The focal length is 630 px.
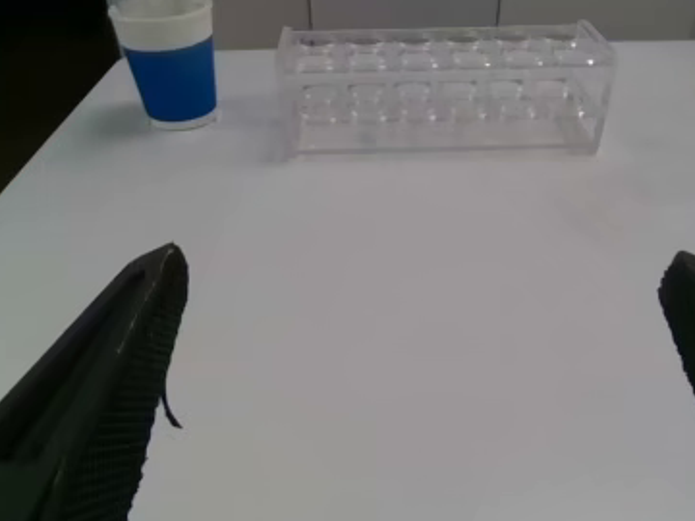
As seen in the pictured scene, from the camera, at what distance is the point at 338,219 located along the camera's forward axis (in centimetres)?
40.9

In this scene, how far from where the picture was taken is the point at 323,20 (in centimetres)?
137.5

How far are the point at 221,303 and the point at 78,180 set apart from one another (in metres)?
0.191

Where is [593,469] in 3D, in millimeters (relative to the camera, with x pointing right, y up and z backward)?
(103, -88, -254)

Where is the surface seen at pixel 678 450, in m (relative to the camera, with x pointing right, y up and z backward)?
(0.143, -0.082, -0.260)

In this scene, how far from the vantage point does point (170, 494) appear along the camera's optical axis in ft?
0.832

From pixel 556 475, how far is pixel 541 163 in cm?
26.7

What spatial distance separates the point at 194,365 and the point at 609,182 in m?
0.307

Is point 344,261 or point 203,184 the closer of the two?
point 344,261

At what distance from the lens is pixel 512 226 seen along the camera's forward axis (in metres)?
0.395

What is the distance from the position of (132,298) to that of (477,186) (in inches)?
14.28

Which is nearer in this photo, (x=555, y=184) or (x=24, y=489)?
(x=24, y=489)

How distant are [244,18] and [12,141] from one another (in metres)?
1.382

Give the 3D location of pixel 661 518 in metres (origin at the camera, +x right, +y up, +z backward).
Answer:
(0.123, -0.101, -0.235)

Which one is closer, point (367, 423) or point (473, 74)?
point (367, 423)

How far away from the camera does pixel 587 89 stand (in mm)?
449

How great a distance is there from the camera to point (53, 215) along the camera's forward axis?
0.428m

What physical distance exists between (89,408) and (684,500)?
24.5cm

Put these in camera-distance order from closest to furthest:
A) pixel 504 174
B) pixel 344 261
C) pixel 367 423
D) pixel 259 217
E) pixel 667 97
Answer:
pixel 367 423, pixel 344 261, pixel 259 217, pixel 504 174, pixel 667 97

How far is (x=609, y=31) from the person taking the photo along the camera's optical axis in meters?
1.199

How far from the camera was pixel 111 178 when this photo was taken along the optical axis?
1.523 feet

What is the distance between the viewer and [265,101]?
1.855 feet

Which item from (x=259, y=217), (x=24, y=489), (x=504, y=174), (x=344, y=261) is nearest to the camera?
(x=24, y=489)
